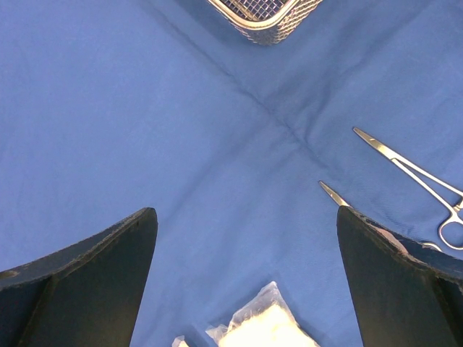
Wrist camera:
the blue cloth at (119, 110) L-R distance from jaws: left: 13.6 centimeters
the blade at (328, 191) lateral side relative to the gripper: right
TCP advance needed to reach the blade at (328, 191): 9.3 centimeters
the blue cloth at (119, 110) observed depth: 33.4 centimeters
